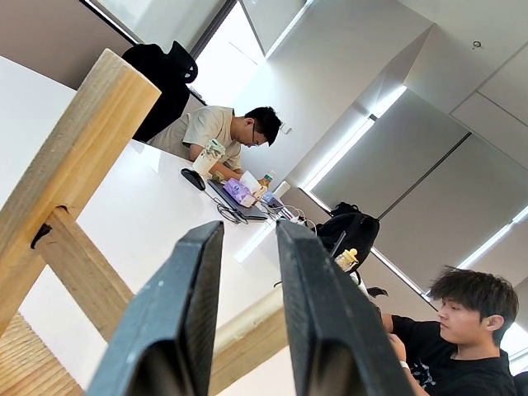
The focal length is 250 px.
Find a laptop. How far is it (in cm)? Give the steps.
Pixel: (248, 214)
Opposite edges: (213, 188), (259, 219)
Apparent span = √((259 − 213)² + (219 − 188)²) = 55 px
Physical span ≈ 24.6 cm
Distance = focal length × physical span / apparent span = 250 × 24.6 / 55 = 111.8 cm
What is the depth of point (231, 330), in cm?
12.3
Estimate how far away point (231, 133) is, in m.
1.332
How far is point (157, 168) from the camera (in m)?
0.765
